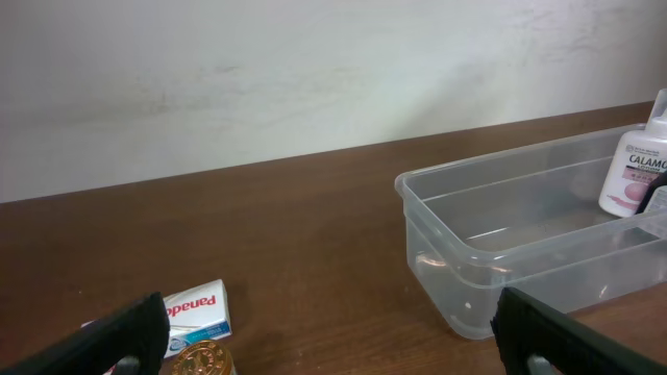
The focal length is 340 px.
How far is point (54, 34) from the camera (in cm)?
47.5
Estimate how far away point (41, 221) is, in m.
0.502
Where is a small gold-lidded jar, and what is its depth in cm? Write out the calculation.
Location: (204, 358)
Opposite edges: (177, 357), (230, 357)
Size in the image = 230 - 177 = 53 px
True size ≈ 3.6 cm
Distance from the camera = focal length × true size / size in the image = 340 × 3.6 / 53 = 23.1 cm
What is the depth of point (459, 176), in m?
0.334
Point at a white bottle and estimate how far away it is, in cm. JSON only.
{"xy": [640, 156], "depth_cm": 34.9}
